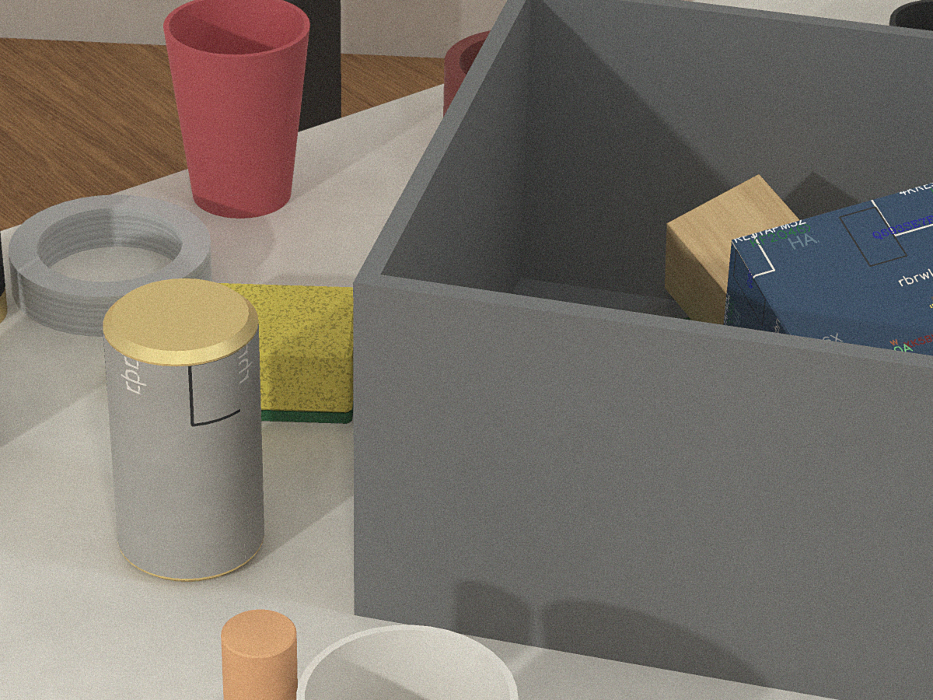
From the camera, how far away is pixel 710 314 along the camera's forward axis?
1.168 m

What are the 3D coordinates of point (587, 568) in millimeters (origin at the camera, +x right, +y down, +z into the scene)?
(51, 91, 1014)

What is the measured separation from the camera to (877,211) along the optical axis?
3.416 feet

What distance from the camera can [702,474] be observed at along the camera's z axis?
0.974 metres

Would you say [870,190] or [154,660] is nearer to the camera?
[154,660]

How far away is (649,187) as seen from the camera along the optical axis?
1245mm

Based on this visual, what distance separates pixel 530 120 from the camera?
4.072 ft

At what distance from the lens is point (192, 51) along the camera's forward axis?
1282 mm

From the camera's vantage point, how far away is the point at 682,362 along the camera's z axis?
94.8cm

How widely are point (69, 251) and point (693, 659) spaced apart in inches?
17.94

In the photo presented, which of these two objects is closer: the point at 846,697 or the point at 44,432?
the point at 846,697

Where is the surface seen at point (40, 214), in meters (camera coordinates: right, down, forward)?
(-0.227, -0.072, 1.296)

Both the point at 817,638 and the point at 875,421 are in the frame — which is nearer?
the point at 875,421

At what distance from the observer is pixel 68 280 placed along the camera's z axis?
124.0 centimetres

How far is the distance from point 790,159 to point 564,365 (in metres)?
0.301

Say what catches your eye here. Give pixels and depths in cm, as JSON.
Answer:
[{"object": "cup", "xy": [239, 99], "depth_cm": 129.5}]

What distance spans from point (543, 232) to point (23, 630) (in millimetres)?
374

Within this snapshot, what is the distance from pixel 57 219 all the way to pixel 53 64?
234.5cm
